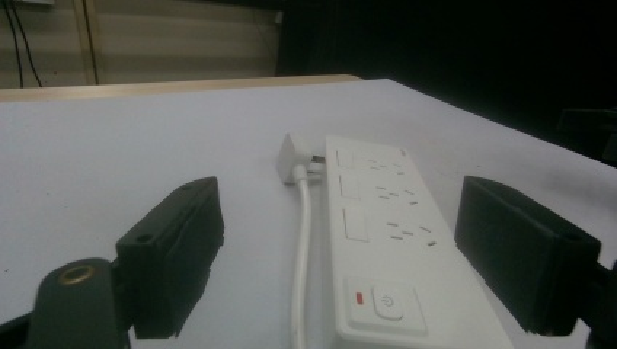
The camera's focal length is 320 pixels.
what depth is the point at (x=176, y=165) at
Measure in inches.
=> 10.3 inches.
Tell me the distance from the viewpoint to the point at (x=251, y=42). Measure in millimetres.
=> 1639 millimetres.
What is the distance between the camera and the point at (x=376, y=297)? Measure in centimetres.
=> 15.5 centimetres.
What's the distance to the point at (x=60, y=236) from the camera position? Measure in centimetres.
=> 18.0 centimetres.
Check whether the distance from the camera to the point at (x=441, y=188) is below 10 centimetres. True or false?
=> False.
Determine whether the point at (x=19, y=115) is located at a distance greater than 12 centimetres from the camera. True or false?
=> True.
